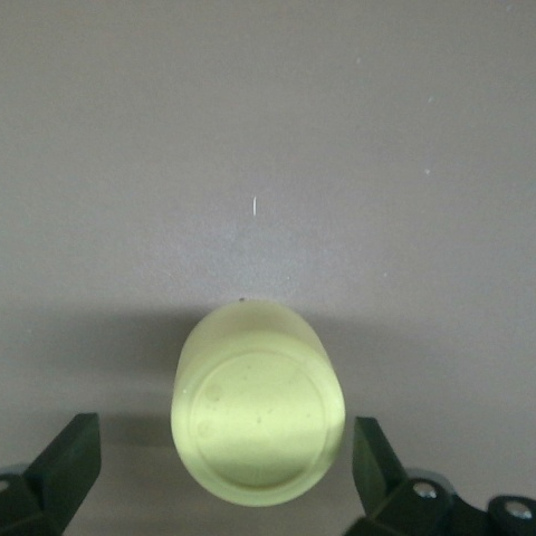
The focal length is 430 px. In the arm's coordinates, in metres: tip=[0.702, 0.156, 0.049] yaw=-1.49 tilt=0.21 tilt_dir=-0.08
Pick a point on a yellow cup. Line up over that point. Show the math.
Yellow cup: at (258, 412)
Where the gripper would land: (231, 427)
Offset right in the picture ≈ 0.009 m
Offset up in the picture ≈ 0.011 m
Picture right, in the arm's axes = (cos(yaw), sin(yaw)) = (cos(-1.49), sin(-1.49)) = (0.081, -0.997)
Picture up, in the arm's axes = (-sin(yaw), cos(yaw)) = (0.997, 0.081)
Move = offset right * picture right + offset up * picture up = 0.009 * (0.081, -0.997) + 0.011 * (0.997, 0.081) = (0.012, -0.008) m
New position = tip + move = (0.702, 0.156) + (0.012, -0.008) = (0.714, 0.148) m
Distance to move = sqrt(0.012^2 + (-0.008)^2) = 0.014 m
Already lined up (within 0.02 m)? 0.014 < 0.02, so yes
